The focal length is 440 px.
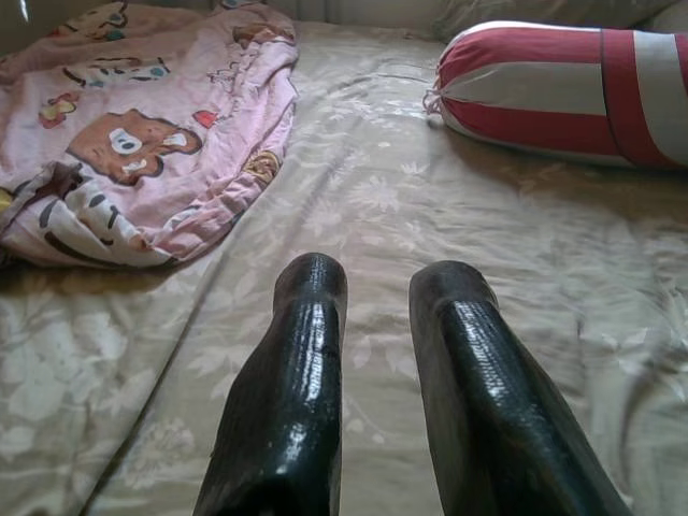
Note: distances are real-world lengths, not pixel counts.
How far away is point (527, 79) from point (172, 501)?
2.374ft

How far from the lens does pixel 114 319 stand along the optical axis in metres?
0.456

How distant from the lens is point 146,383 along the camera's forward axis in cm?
40.4

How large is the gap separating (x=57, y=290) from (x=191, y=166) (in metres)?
0.273

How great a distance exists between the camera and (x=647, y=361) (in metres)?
0.442

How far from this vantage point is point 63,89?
83.9cm

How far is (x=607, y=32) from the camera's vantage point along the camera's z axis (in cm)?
67.2

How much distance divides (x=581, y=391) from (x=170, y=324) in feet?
1.388

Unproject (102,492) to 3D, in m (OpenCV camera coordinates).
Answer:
(-0.189, 0.185, 0.339)

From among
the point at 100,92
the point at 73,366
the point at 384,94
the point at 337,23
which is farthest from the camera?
the point at 337,23

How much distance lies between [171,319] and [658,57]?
2.516 feet

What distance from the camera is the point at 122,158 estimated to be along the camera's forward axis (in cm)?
67.0

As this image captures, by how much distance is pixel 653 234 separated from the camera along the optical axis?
613 mm

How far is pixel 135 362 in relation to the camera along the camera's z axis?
0.418 metres

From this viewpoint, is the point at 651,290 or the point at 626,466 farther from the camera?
the point at 651,290

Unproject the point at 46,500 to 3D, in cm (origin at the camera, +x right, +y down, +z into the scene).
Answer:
(-22.6, 18.5, 33.0)

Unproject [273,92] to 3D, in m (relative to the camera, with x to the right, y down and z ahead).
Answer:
(-0.136, -0.326, 0.847)

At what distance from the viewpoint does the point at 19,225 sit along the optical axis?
479 millimetres

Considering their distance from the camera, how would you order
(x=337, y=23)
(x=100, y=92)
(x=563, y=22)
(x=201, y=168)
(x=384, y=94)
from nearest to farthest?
(x=201, y=168) < (x=100, y=92) < (x=384, y=94) < (x=563, y=22) < (x=337, y=23)

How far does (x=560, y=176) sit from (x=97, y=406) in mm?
729

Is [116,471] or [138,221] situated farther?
[138,221]

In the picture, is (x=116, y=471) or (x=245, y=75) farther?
(x=245, y=75)

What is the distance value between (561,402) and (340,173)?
66.2cm
